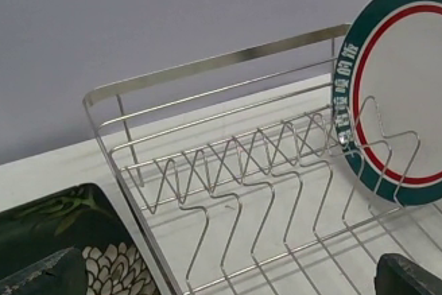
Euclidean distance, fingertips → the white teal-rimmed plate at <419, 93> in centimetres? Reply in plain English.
From the end effector fingertips to the white teal-rimmed plate at <419, 93> it is 38.1cm.
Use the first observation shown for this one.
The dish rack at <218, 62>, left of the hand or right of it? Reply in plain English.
To line up with the dish rack at <218, 62>, the gripper must shift left.
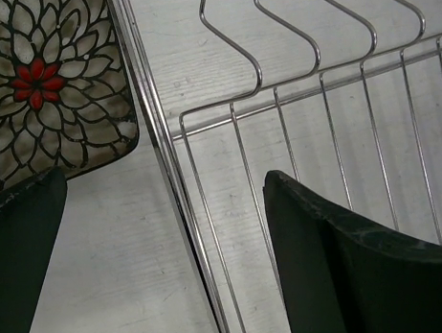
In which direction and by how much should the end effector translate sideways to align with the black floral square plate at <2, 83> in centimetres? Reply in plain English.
Seen from the wrist camera, the black floral square plate at <2, 83> is offset from the fingertips by 9.5cm left.
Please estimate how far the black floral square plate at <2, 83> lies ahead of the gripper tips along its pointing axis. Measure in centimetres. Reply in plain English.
Along the gripper's pointing direction, the black floral square plate at <2, 83> lies ahead of the fingertips by 7.6cm.
